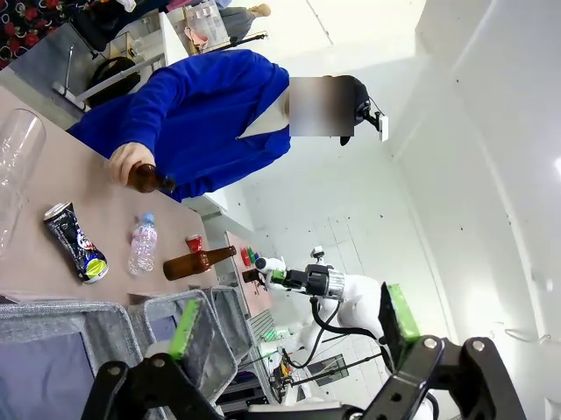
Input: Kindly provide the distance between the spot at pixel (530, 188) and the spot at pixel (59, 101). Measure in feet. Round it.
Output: ~10 ft
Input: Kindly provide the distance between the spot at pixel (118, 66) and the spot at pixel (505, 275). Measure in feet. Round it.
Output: ~11 ft
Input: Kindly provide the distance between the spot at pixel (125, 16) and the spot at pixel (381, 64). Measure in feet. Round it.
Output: ~8 ft
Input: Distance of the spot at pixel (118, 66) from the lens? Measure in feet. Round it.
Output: ~6 ft
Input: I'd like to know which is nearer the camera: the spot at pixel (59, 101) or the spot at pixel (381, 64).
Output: the spot at pixel (59, 101)
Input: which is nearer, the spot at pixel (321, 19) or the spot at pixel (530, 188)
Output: the spot at pixel (530, 188)
